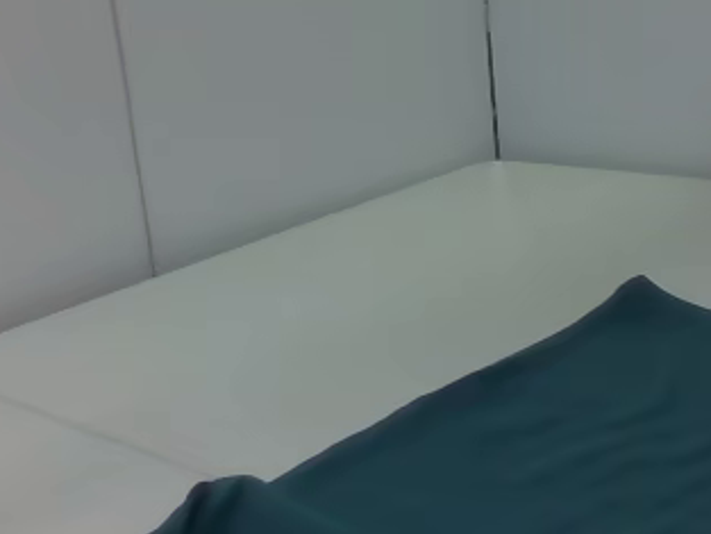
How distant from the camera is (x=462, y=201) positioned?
1163 mm

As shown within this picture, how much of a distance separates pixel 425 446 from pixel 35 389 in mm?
277

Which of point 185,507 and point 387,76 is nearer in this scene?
point 185,507

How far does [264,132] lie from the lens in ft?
3.667

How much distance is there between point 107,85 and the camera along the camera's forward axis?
101.0cm

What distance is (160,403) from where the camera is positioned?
0.792 meters

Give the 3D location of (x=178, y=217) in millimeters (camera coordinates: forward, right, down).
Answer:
(1071, -138, -39)

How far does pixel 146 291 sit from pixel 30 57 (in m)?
0.187

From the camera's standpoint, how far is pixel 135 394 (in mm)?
809

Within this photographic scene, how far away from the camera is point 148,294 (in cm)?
100.2

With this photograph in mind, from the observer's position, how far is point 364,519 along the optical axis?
614 millimetres

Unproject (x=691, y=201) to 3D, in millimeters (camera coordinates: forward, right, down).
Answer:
(1082, 264, -52)

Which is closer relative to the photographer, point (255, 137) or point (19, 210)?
point (19, 210)

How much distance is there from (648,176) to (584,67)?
115 mm

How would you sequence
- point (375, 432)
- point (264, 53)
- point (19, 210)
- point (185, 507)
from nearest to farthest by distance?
point (185, 507)
point (375, 432)
point (19, 210)
point (264, 53)

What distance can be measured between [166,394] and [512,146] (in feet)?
1.923

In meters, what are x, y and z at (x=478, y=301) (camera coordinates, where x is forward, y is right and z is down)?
(0.904, 0.081, 0.022)

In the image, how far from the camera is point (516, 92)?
50.16 inches

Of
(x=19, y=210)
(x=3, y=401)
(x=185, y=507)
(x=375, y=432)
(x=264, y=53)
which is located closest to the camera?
(x=185, y=507)

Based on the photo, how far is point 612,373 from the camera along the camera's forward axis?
74.6 centimetres

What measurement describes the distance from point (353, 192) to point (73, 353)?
369mm

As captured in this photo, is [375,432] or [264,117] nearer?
[375,432]

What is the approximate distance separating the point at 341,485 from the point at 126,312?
0.358 meters
